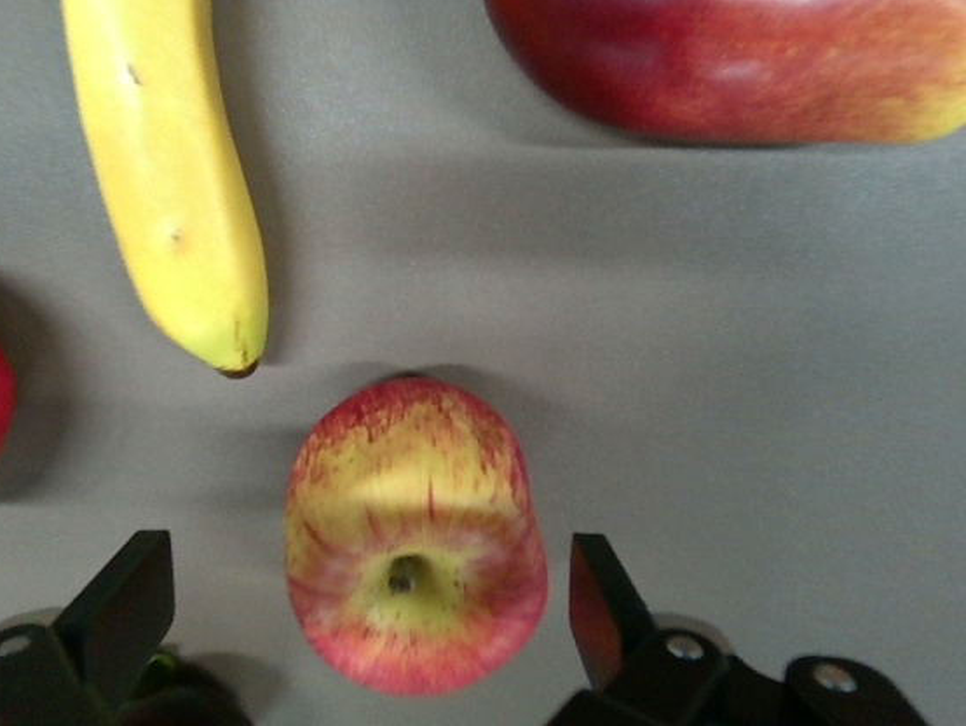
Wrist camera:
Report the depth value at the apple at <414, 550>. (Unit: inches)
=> 6.1
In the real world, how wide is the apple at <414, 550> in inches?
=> 2.3
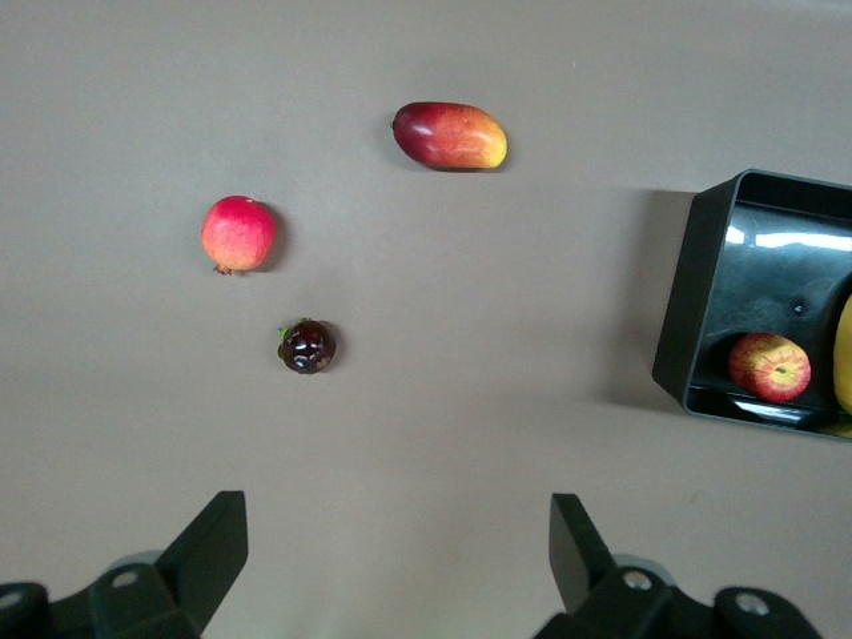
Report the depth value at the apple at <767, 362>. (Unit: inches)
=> 21.1
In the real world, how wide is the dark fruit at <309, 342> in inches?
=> 2.4
